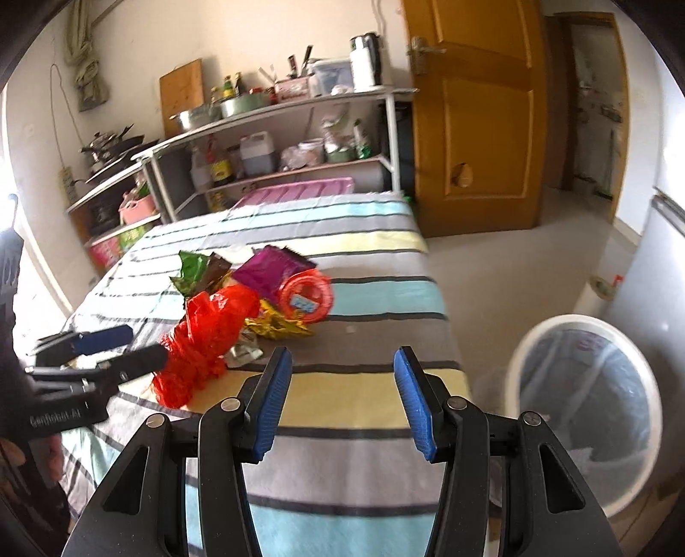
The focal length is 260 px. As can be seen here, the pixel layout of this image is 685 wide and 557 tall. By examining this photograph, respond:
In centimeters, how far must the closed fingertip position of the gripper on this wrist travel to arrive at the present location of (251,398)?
5.9

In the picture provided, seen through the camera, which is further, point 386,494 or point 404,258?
point 404,258

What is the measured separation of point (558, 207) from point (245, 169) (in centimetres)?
223.2

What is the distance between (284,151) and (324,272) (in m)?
1.115

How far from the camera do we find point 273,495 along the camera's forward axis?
11.9 centimetres

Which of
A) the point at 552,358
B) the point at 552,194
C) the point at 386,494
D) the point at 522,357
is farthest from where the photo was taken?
the point at 552,194

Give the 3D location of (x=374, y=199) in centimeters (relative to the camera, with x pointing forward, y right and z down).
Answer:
(42.6, 5.8, -15.0)

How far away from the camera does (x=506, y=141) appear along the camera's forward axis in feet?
3.066

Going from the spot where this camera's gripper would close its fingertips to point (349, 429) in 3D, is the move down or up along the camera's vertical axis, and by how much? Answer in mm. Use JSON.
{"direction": "down", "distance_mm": 53}

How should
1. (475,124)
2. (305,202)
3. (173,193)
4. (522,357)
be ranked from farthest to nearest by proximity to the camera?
1. (173,193)
2. (475,124)
3. (305,202)
4. (522,357)

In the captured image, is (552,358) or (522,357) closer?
(522,357)

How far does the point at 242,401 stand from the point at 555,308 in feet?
3.816

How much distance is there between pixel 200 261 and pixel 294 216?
19.8cm

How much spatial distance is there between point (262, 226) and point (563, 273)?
132.7 cm

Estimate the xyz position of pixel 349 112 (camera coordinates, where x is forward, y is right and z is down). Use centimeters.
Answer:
(108.7, 4.7, -85.9)

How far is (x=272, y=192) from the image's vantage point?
113.2cm

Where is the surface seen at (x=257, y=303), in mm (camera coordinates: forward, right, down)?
(202, -66, 11)

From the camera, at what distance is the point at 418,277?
0.259 m

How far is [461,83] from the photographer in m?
0.777

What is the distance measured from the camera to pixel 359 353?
0.651ft

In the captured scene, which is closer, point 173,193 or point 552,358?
point 552,358

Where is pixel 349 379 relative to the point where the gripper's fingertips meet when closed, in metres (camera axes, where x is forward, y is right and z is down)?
(0.052, 0.005, 0.029)

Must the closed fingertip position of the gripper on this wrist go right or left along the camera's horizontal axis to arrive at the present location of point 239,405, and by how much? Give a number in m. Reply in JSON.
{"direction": "left", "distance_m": 0.033}

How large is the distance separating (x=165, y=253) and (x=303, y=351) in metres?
0.355

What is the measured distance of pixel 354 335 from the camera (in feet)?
0.697

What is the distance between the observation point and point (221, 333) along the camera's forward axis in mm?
178

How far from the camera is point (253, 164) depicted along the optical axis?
1.154 meters
